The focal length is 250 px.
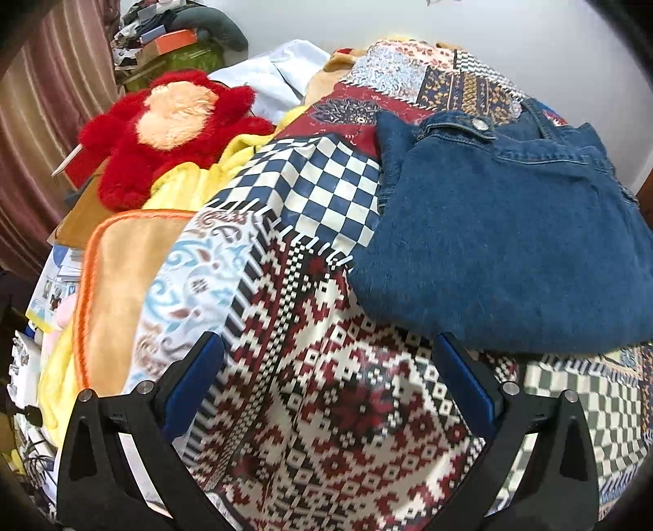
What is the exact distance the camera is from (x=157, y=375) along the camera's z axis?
0.306ft

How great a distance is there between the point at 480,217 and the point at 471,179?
43 millimetres

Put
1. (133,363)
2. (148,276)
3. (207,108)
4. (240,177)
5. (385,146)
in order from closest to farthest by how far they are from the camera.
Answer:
(133,363), (148,276), (240,177), (385,146), (207,108)

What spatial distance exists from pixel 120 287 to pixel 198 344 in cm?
6.5

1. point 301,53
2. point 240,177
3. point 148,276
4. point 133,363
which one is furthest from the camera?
point 301,53

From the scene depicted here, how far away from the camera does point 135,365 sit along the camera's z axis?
0.091 m

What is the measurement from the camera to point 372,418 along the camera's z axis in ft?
0.439

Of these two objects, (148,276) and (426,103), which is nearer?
(148,276)

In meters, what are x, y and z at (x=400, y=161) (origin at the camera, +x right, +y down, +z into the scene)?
(0.060, -0.082, 0.185)

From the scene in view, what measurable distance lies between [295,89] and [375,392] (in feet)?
2.069

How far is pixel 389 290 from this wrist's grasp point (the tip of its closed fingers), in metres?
0.039

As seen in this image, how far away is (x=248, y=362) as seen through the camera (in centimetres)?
12.3

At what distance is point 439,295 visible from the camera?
130 millimetres

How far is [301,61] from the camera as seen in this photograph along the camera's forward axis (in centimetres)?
53.7

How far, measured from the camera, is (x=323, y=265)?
17.1 cm

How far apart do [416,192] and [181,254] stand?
0.516 ft

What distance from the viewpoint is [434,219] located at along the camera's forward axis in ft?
0.501

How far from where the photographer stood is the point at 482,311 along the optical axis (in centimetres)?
12.4

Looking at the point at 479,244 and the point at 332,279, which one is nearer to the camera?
the point at 479,244

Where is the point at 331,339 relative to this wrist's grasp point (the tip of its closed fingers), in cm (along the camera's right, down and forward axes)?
(0.3, 1.3, 2.3)

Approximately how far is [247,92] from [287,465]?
472 mm

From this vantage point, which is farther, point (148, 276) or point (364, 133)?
point (364, 133)

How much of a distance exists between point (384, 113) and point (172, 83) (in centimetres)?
33.5

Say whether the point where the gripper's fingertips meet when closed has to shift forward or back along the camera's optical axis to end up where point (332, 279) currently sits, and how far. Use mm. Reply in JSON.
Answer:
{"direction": "forward", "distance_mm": 40}

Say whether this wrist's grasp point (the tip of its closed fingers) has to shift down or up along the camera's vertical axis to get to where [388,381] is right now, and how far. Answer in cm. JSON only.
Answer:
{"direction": "down", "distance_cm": 4.2}

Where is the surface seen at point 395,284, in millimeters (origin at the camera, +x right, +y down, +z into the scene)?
(37, 12, 134)

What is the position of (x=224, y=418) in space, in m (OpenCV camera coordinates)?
(-0.056, 0.085, 0.109)
